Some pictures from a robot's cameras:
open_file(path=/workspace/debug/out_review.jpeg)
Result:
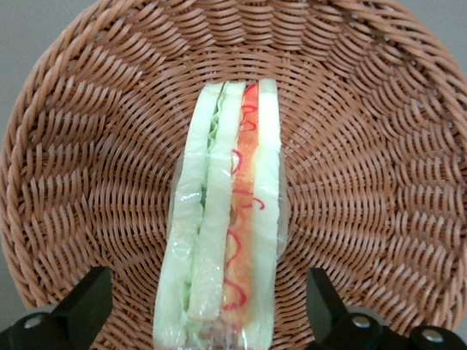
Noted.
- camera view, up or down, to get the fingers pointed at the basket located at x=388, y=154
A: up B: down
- A
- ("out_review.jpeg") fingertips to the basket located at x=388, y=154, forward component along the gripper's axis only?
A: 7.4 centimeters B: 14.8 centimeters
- A
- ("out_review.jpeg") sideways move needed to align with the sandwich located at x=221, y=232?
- 0.6 centimeters right
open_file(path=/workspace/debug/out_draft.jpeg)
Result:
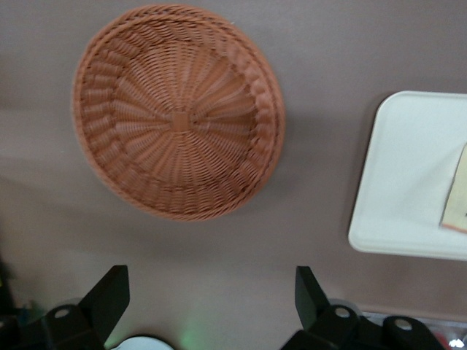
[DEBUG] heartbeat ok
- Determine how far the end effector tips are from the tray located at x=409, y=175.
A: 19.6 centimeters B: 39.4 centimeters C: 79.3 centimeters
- B
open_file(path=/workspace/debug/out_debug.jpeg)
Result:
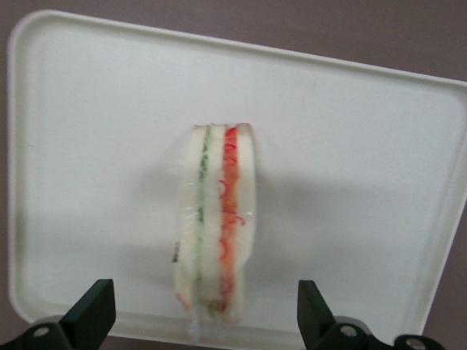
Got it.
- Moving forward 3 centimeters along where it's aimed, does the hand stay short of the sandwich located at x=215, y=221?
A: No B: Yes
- B
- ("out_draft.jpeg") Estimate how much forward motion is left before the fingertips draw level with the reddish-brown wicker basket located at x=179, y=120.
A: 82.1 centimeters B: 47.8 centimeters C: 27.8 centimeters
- C
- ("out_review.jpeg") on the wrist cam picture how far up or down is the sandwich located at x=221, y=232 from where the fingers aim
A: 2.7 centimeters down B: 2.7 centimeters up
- B
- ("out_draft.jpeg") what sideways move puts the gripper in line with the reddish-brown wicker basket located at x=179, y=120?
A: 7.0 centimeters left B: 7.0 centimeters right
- A
